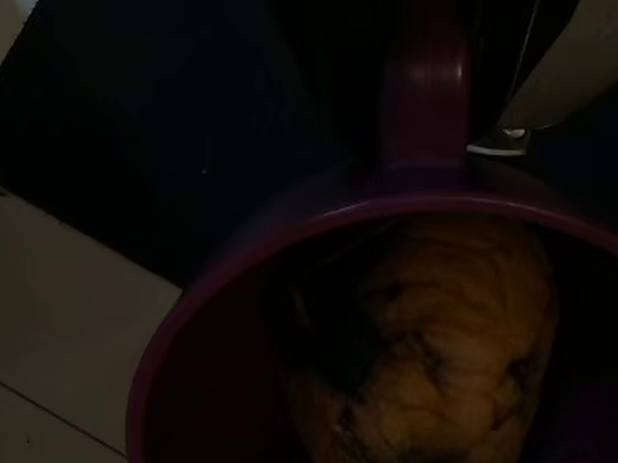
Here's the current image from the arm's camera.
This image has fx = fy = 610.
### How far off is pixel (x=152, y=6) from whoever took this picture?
Estimated at 58.2 cm.

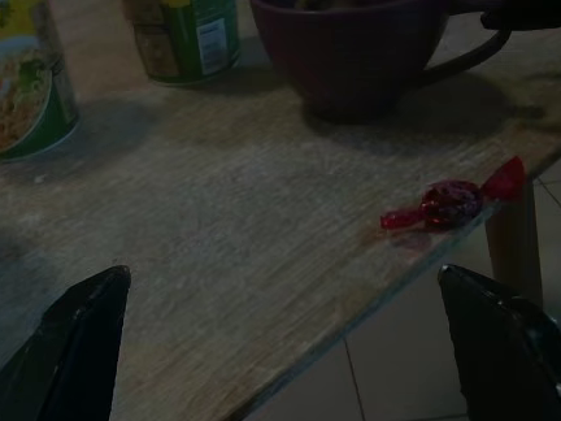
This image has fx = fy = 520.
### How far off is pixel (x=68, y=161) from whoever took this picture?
Estimated at 29.2 cm.

